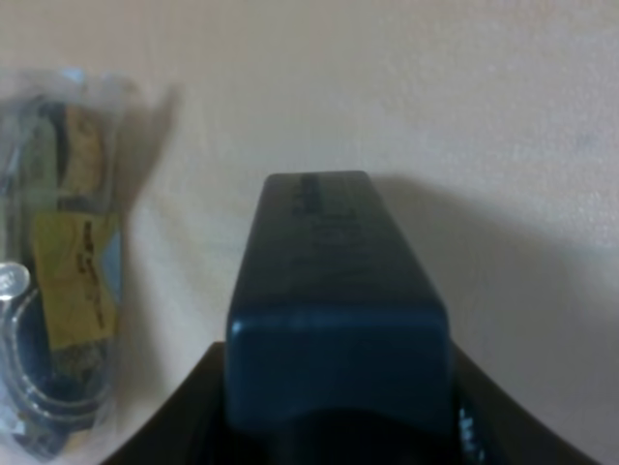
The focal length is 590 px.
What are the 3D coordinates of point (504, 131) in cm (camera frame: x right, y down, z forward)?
(6.3, -3.3, 19.5)

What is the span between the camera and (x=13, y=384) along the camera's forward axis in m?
0.167

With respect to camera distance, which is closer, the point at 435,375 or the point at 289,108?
the point at 435,375

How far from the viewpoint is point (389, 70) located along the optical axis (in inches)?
7.63

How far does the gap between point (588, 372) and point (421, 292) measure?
137 millimetres

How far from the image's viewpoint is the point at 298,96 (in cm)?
19.4

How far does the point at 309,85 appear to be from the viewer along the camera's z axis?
0.194 metres

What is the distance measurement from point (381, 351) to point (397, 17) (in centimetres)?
14.0

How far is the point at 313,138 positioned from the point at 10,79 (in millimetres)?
96

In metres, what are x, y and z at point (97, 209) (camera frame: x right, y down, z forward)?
(-0.065, -0.007, 0.179)

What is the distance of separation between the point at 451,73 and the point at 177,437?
15.4 cm

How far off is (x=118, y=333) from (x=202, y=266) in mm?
33

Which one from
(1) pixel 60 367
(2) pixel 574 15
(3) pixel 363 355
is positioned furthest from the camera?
(2) pixel 574 15

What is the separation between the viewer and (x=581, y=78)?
0.194m

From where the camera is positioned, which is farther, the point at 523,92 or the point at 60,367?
the point at 523,92

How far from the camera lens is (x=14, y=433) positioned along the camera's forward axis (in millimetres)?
171

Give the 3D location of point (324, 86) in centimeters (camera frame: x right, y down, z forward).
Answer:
(0.4, -4.8, 19.4)

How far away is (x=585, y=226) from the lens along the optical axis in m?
0.196

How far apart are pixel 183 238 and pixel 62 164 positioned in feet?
0.148

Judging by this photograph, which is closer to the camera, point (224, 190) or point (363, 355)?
point (363, 355)

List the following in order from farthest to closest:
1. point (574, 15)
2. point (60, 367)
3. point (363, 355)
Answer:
1. point (574, 15)
2. point (60, 367)
3. point (363, 355)

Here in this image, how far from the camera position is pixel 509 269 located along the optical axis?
197 mm

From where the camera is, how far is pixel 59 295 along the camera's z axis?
0.553 feet
